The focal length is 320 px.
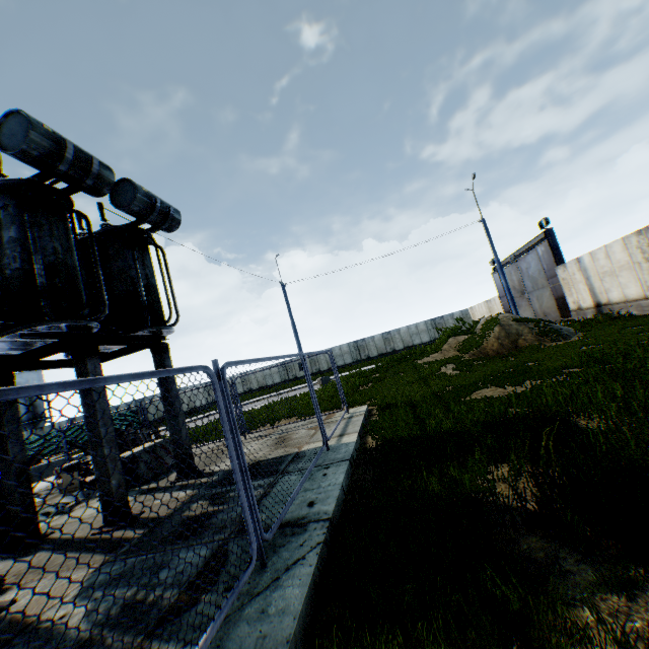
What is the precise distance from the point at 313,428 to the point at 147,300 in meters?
5.87

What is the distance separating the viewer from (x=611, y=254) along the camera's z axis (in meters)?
15.6

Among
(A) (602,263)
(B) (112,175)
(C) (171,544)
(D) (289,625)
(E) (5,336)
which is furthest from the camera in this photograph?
(A) (602,263)

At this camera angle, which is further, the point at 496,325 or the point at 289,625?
the point at 496,325

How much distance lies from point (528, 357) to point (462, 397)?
5.04 metres

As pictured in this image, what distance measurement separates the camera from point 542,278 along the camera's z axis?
22.9 metres

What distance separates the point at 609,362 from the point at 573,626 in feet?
26.9

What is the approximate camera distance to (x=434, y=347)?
16750mm

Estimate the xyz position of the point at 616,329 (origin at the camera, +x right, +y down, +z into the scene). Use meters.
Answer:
(11.24, 0.18, 12.52)

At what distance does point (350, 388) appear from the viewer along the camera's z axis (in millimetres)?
14445

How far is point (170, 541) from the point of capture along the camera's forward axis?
15.3ft

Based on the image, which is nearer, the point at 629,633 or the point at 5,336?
the point at 629,633

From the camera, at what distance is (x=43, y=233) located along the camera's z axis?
613 cm

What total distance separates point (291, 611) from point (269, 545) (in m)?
1.23

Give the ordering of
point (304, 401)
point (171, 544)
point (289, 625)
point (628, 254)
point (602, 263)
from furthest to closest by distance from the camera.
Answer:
point (602, 263) → point (628, 254) → point (304, 401) → point (171, 544) → point (289, 625)

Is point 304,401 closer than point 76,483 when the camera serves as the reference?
No

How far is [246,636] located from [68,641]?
198 centimetres

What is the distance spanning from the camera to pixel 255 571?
3.34 m

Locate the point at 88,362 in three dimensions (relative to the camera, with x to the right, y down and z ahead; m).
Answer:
(-4.53, 0.73, 6.24)

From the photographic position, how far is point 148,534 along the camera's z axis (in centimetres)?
511

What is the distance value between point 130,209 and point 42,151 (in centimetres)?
224

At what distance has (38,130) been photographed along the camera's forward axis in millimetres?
5672

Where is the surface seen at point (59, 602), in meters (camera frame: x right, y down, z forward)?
(-3.11, 3.27, 3.81)
